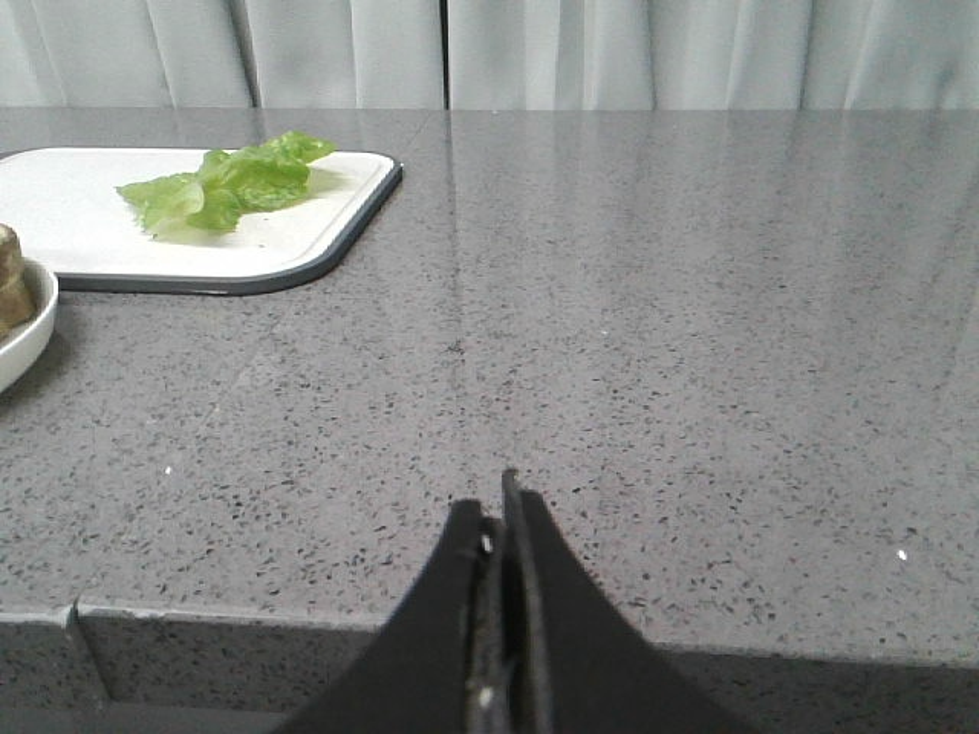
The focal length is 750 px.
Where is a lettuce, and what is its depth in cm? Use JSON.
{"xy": [263, 176], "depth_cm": 47.5}
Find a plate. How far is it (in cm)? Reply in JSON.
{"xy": [25, 343], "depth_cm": 29.3}
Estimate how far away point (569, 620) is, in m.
0.078
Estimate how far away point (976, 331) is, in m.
0.329
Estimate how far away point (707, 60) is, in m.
0.706
